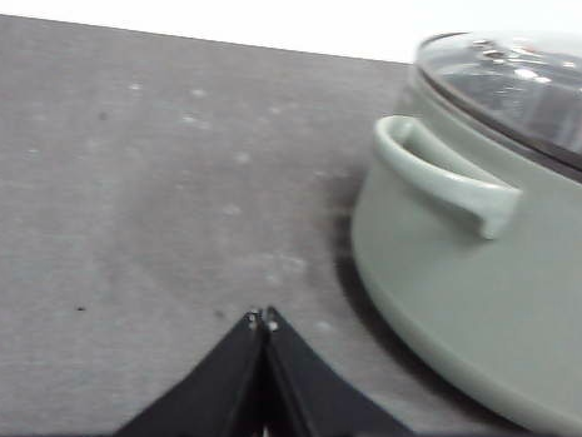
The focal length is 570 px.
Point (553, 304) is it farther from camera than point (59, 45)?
No.
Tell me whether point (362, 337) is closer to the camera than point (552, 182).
No.
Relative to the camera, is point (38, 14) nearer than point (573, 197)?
No.
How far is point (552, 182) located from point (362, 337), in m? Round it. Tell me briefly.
Around 0.14m.
